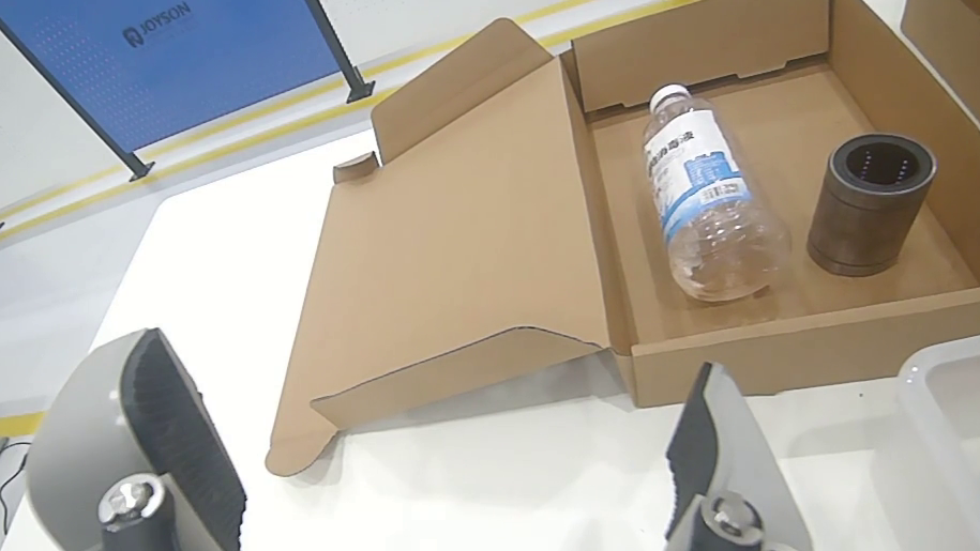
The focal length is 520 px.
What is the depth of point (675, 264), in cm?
32.3
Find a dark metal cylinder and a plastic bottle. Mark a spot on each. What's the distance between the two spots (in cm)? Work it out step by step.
Dark metal cylinder: pixel (847, 233), depth ≈ 28.7 cm
Plastic bottle: pixel (724, 242), depth ≈ 29.2 cm
Gap in the image plane ≈ 7.2 cm
Depth gap = 29.2 − 28.7 = 0.5 cm
Total distance = √(gap in the image plane² + depth gap²) = √(7.2² + 0.5²) = 7.2 cm
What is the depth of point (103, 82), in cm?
263.0
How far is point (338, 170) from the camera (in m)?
0.556
